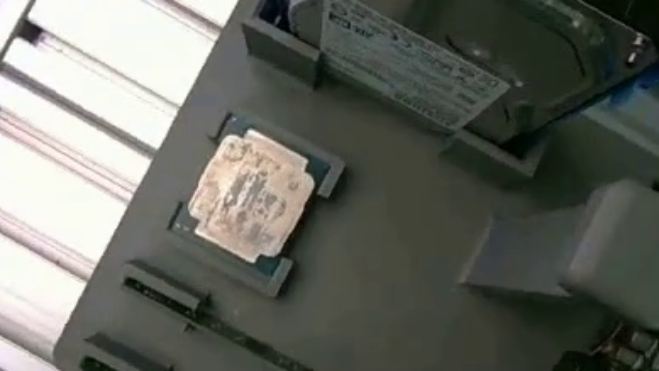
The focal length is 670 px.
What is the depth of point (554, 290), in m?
0.181
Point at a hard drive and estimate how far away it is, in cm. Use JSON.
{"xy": [446, 21], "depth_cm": 17.7}
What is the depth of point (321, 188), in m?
0.279
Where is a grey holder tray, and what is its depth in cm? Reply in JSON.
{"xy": [429, 324], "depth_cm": 29.2}
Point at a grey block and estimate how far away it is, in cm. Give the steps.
Location: (632, 248)
Edge pixels: (580, 295), (608, 185)
Size in the image = √((608 − 580)² + (295 − 185)²) = 114 px
Physical size ≈ 2.7 cm
Depth = focal length × physical size / size in the image = 670 × 2.7 / 114 = 15.9 cm
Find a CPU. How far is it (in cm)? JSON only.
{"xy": [253, 197], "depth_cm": 27.6}
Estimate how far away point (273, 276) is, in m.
0.280
